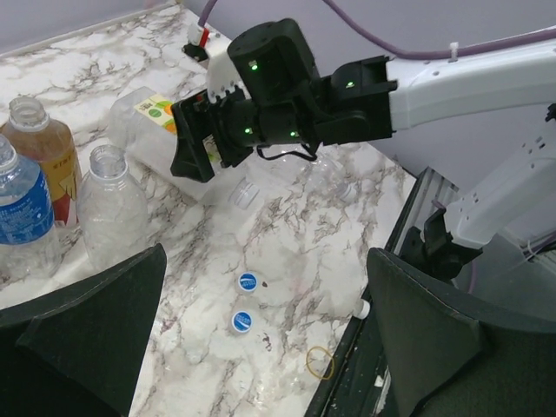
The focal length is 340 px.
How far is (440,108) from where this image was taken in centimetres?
32.4

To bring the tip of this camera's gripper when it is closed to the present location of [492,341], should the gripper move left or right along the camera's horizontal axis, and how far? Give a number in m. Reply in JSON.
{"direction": "right", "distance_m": 0.046}

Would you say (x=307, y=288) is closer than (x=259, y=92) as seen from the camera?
No

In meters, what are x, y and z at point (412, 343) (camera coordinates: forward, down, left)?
(0.100, 0.039, -0.039)

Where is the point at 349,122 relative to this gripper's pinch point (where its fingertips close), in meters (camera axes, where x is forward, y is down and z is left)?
(0.189, -0.109, -0.075)

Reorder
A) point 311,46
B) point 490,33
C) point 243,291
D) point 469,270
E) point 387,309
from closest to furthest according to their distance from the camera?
1. point 387,309
2. point 243,291
3. point 490,33
4. point 469,270
5. point 311,46

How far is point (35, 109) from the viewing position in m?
0.321

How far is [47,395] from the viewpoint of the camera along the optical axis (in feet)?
0.247

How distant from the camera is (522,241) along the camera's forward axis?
79.0 centimetres

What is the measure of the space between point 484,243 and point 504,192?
98 mm

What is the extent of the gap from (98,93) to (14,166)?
366mm

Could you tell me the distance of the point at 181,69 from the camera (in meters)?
0.696

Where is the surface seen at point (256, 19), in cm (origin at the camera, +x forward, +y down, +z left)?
(79.7, -45.5, 5.7)

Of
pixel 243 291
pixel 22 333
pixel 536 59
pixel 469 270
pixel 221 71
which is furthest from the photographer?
pixel 469 270

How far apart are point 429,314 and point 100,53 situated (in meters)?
0.746

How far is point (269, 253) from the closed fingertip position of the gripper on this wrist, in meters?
0.397

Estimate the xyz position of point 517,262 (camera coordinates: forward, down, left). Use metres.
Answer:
(0.755, 0.112, -0.530)

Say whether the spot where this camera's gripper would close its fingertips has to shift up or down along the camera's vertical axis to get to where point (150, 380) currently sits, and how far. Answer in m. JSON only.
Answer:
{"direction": "down", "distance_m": 0.177}

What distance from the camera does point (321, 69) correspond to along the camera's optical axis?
796mm

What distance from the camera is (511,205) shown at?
17.00 inches

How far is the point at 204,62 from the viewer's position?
0.384 meters

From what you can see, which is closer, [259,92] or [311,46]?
[259,92]

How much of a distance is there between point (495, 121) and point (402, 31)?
0.846 ft

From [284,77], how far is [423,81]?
128mm

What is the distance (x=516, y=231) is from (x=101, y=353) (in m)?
0.917

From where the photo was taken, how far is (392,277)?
117mm
